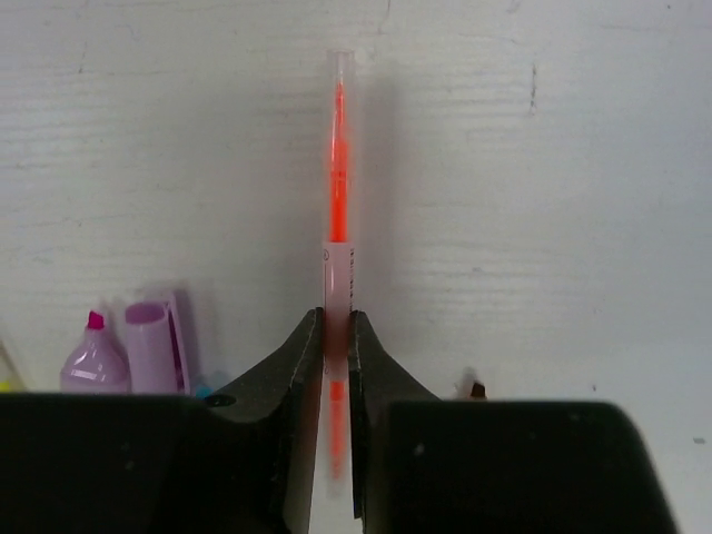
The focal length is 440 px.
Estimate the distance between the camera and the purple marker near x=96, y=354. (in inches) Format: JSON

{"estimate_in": 6.4}

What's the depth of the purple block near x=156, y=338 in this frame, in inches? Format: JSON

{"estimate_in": 5.8}

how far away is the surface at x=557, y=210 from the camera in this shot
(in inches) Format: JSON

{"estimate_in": 5.8}

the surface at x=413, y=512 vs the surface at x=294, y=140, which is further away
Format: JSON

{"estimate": "surface at x=294, y=140"}

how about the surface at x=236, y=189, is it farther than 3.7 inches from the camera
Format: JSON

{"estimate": true}

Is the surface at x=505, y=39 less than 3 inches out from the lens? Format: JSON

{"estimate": false}

